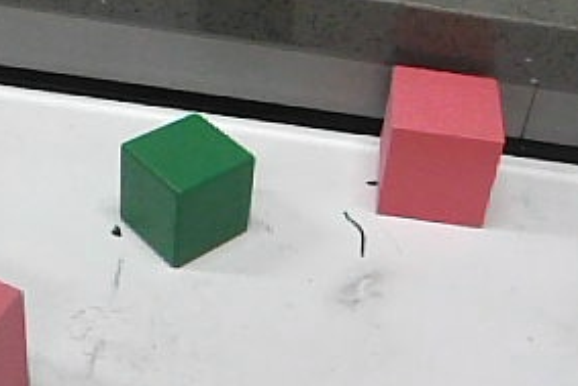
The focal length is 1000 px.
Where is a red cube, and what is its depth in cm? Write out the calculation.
Pixel: (444, 131)
Endpoints: (431, 218), (452, 75)
Size in the image = sqrt((452 - 431)^2 + (218 - 75)^2) = 145 px
Actual size: about 7.9 cm
Depth = focal length * actual size / size in the image = 1000 * 7.9 / 145 = 54.5 cm
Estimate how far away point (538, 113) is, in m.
0.591
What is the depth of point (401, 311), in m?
0.485
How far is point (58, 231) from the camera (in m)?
0.499
